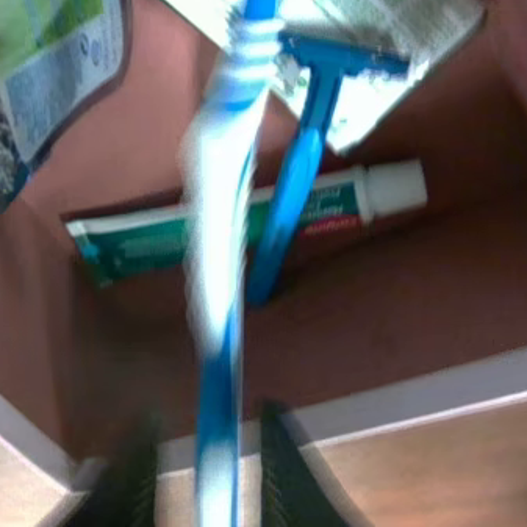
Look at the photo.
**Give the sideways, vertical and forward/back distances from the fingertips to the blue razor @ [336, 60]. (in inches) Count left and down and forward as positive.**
[-1.5, -2.3, 3.0]

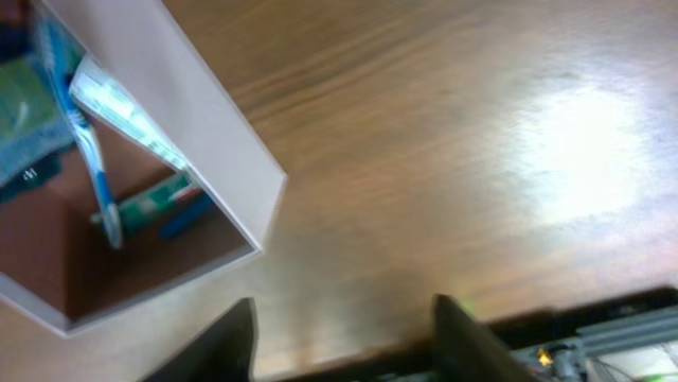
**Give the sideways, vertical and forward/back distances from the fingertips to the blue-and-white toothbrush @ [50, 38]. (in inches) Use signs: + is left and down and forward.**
[6.8, -2.7, 6.0]

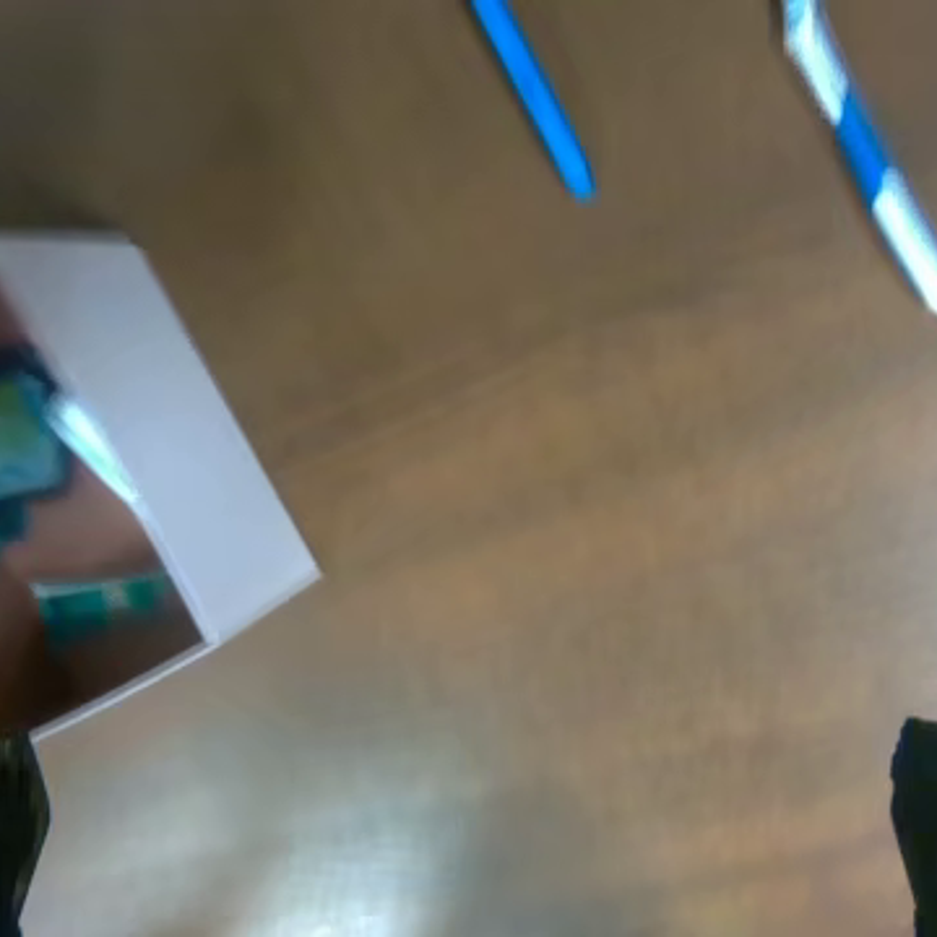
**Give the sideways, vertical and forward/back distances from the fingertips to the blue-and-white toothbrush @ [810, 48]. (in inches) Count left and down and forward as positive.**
[-5.0, -3.3, 10.4]

